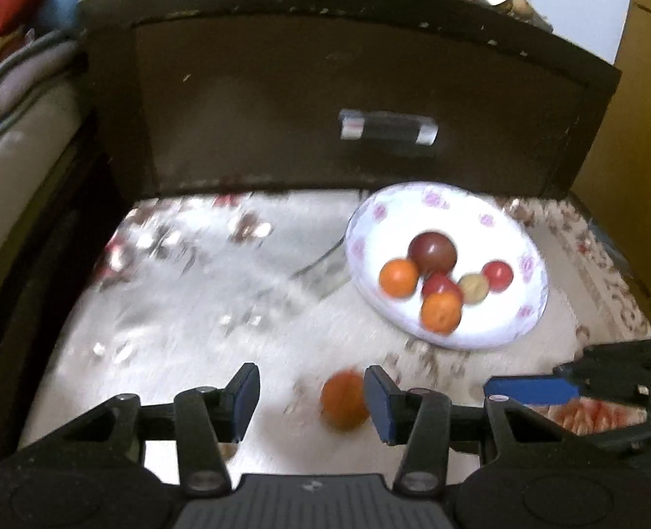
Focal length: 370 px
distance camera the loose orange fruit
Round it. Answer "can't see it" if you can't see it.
Approximately 21 cm.
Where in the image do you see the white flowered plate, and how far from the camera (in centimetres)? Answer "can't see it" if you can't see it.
x=495, y=335, 25 cm
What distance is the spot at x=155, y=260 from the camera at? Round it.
About 29 cm from the camera.
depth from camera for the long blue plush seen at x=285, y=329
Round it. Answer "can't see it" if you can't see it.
can't see it
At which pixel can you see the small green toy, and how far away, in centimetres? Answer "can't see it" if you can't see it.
can't see it
